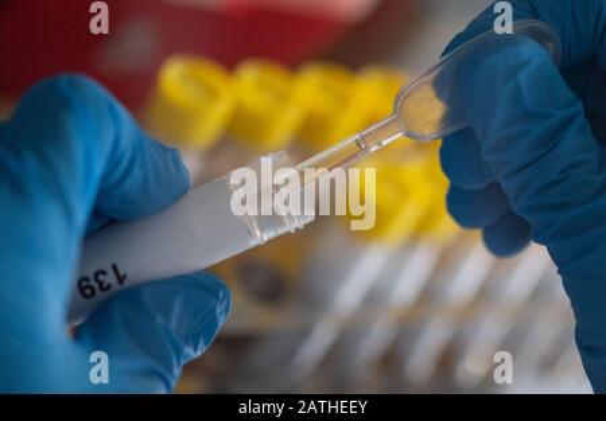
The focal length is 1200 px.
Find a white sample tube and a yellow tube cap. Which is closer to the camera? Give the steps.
White sample tube: at (177, 241), depth ~ 23.6 cm
Yellow tube cap: at (190, 101), depth ~ 35.7 cm
Compare the depths: 23.6 < 35.7
Closer: white sample tube
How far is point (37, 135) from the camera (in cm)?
22.1
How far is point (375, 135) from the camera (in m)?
0.253
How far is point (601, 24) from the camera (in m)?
0.266
